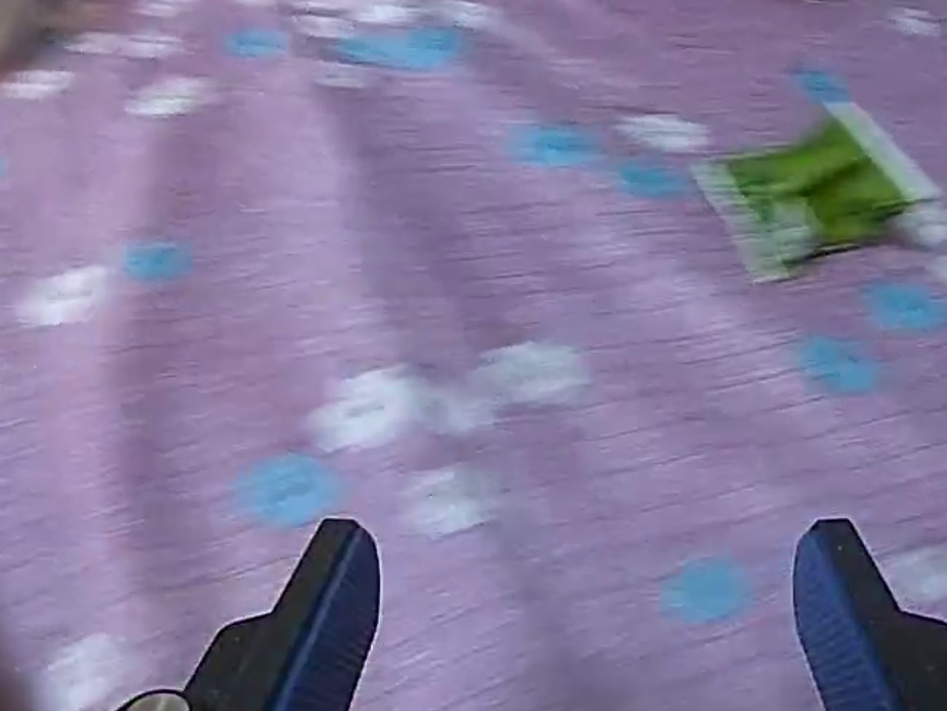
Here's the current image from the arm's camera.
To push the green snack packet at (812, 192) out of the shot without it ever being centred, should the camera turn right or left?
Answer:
Left.
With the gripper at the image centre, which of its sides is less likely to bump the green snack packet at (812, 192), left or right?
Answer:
Left.
